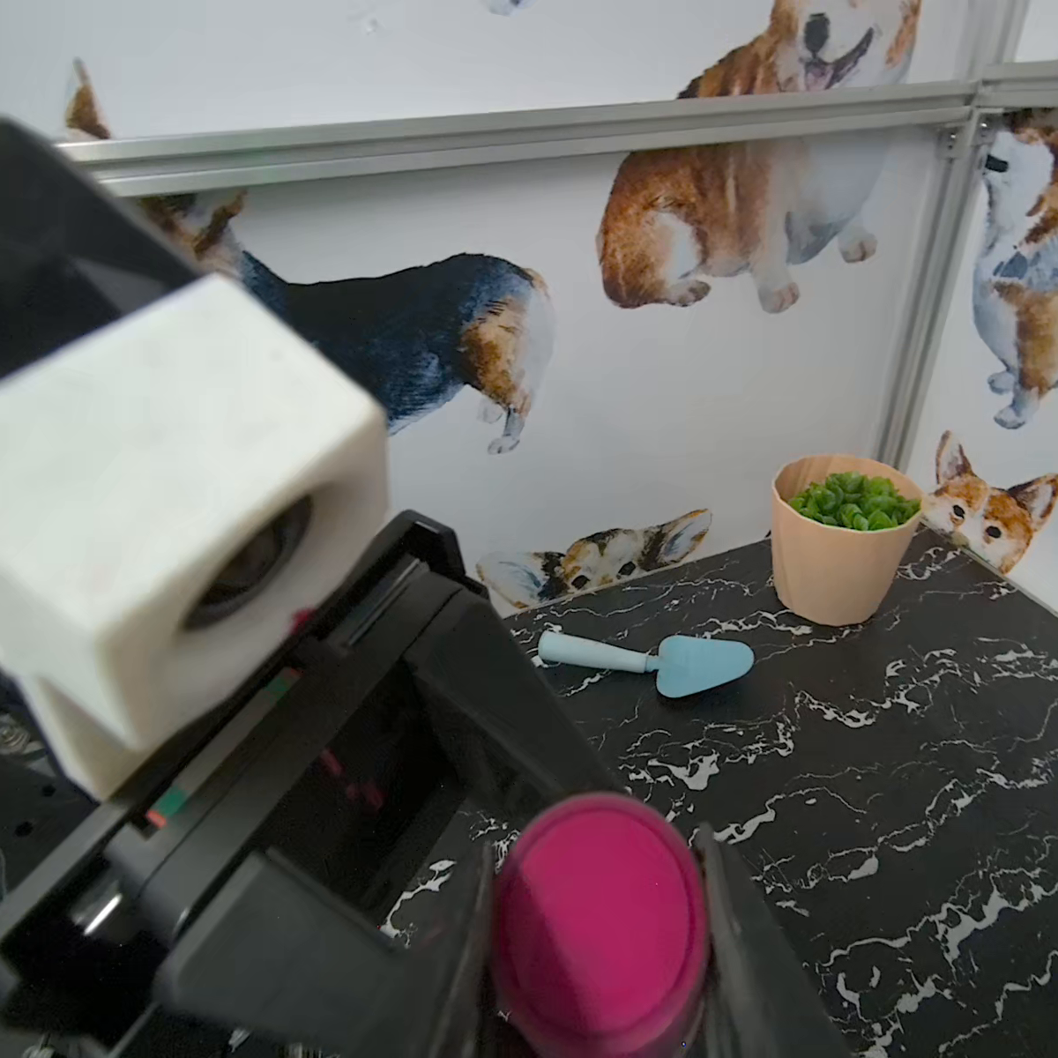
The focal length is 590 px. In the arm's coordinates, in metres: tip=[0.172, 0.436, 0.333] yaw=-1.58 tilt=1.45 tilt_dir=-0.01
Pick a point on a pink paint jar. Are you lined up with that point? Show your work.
Pink paint jar: at (597, 964)
Where the gripper would land if it went straight down: (609, 874)
Error right in the picture ≈ -0.001 m
Error up in the picture ≈ -0.019 m
Picture right, in the arm's axes = (cos(yaw), sin(yaw)) = (cos(-1.58), sin(-1.58)) = (-0.009, -1.000)
Picture up, in the arm's axes = (-sin(yaw), cos(yaw)) = (1.000, -0.009)
Move = error right × picture right + error up × picture up = -0.001 × (-0.009, -1.000) + (-0.019) × (1.000, -0.009) = (-0.019, 0.001) m
Goal = tip + move = (0.172, 0.436) + (-0.019, 0.001) = (0.153, 0.437) m
Distance to move = √((-0.019)² + 0.001²) = 0.019 m
Lined up (within 0.02 m)? 0.019 < 0.02, so yes
